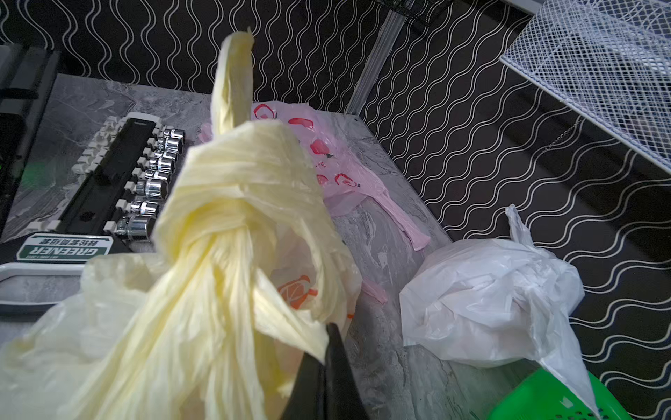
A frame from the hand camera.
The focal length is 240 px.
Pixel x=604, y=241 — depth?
The distance from the camera to pixel x=604, y=241 is 39.3cm.
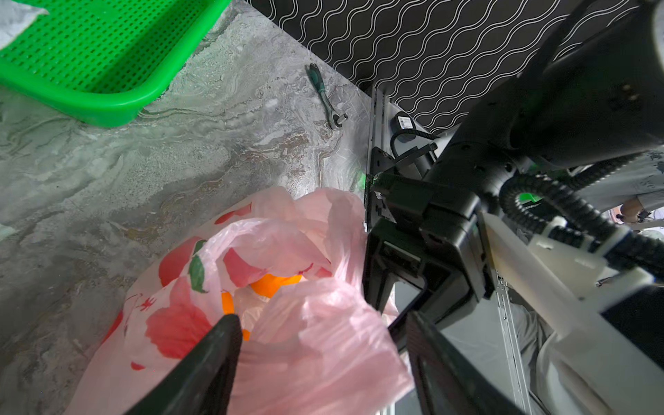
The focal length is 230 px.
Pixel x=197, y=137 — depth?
The distance from the camera to pixel x=197, y=137 is 34.3cm.
